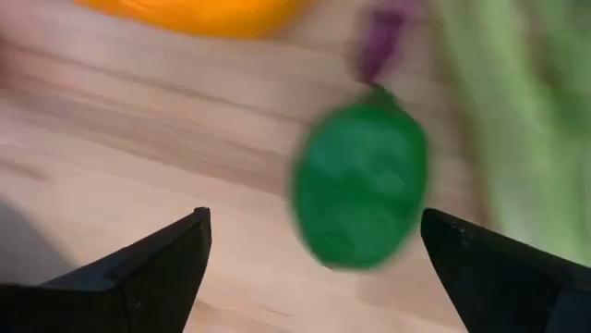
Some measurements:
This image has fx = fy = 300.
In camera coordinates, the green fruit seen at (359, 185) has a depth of 12.9 centimetres.
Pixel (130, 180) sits 21.3 centimetres from the camera.
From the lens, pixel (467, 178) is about 16.7 centimetres away.
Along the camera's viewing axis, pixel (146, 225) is 22.4 centimetres out.
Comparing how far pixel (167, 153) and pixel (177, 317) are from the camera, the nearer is pixel (177, 317).
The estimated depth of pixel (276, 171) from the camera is 18.9 centimetres.
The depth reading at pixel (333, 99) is 16.8 centimetres.
